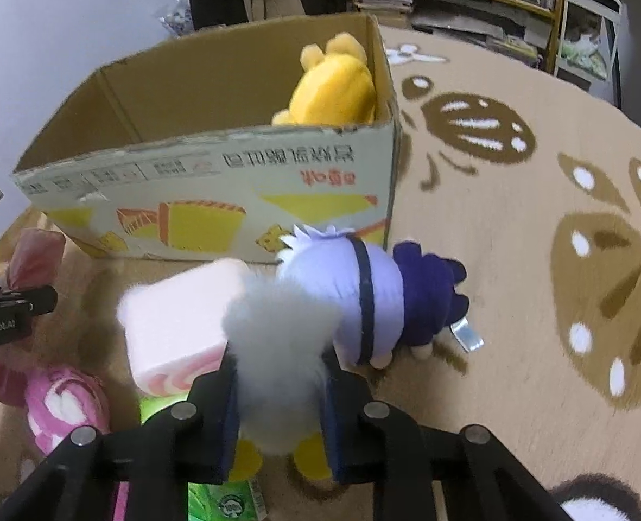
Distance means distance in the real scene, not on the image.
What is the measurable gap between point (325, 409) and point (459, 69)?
16.75 inches

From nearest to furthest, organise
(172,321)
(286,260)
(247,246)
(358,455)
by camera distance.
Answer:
(358,455) → (172,321) → (286,260) → (247,246)

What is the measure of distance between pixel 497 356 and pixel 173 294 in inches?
7.33

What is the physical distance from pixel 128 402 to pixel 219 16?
1140mm

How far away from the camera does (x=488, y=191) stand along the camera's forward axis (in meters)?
0.239

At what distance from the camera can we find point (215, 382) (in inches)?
3.47

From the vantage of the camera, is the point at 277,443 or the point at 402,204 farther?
the point at 402,204

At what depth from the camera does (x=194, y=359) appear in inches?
5.52

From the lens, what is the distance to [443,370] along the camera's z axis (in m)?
0.174

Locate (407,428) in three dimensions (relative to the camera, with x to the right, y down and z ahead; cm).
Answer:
(2.2, 4.0, 7.1)

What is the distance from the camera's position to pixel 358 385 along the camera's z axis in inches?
3.63

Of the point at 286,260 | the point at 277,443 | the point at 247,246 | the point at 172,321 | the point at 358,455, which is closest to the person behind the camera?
the point at 358,455

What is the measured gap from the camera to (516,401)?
15.7 centimetres

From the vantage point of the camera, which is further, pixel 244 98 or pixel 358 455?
pixel 244 98

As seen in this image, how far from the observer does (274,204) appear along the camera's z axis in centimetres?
16.7

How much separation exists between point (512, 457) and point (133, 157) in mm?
181

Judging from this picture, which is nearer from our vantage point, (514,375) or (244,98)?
(514,375)

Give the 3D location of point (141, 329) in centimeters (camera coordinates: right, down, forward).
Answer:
(-8.8, 3.5, 14.7)

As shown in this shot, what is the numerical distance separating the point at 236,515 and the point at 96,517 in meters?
0.101

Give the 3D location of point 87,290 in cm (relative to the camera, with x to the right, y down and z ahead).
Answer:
(-18.7, 2.4, 22.3)

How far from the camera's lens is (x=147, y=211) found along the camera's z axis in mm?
177

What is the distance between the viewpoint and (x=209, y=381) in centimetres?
8.9

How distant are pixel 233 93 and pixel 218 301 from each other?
0.627ft
